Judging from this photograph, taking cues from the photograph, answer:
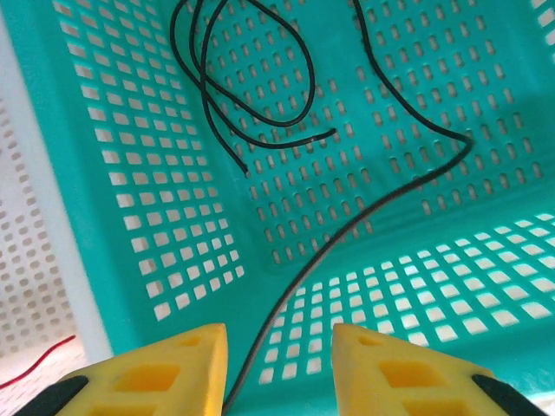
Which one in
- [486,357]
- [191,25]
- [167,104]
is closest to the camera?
[486,357]

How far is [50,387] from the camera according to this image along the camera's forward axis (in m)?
0.06

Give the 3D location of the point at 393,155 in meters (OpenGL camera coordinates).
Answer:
(0.070, 0.034, -0.208)

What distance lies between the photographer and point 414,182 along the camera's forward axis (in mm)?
203

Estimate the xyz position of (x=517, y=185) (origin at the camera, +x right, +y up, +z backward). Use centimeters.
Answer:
(13.8, 1.5, -19.4)

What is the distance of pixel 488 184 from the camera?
0.20 metres

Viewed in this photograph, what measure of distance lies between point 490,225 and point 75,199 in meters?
0.21

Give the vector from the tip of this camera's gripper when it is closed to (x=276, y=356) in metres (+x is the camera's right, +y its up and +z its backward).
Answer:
(-0.001, -0.030, -0.061)

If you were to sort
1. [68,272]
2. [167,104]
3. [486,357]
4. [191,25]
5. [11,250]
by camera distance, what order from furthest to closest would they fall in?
1. [11,250]
2. [191,25]
3. [167,104]
4. [68,272]
5. [486,357]

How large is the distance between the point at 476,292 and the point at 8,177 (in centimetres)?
32.9

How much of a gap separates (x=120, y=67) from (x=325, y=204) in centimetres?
14.0

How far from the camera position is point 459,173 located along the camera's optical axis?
0.658 feet

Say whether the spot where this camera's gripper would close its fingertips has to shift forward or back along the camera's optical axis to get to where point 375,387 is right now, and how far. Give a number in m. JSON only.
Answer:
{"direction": "back", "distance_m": 0.033}

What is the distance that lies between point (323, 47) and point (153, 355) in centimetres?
20.3

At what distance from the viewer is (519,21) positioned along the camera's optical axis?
18.4 centimetres

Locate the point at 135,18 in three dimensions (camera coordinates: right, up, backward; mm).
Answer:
(-86, 117, -204)

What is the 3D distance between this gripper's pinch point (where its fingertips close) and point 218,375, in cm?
2.0

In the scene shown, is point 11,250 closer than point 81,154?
No

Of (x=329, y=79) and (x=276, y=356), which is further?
(x=329, y=79)

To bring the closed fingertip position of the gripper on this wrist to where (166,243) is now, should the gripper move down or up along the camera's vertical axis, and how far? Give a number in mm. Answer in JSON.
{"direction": "up", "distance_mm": 20}

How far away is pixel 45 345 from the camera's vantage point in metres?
0.27

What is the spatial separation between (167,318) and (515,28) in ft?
0.78

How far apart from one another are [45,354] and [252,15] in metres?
0.29

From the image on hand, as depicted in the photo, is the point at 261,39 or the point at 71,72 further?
the point at 261,39

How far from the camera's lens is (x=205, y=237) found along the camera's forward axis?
0.640 feet

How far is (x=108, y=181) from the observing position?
0.487 ft

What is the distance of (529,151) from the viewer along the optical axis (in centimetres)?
19.3
